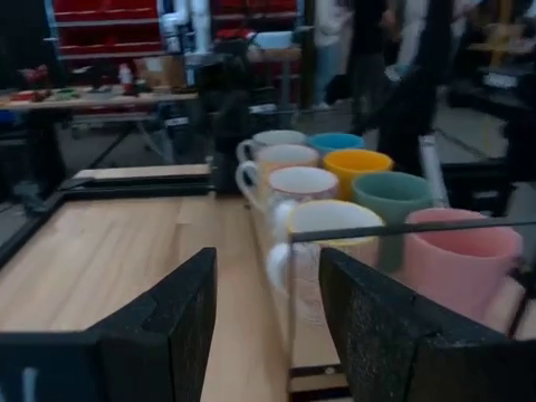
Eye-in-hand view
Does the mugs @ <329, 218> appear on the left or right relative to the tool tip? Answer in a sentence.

Measured against the claw, the mugs @ <329, 218> lies right.

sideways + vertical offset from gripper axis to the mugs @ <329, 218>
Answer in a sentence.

The in-plane displacement from the gripper axis to the mugs @ <329, 218> amounts to 7.6 cm to the right and 8.0 cm down.

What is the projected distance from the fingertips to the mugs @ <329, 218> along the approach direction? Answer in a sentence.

The approach depth from the fingertips to the mugs @ <329, 218> is about 23.5 cm.

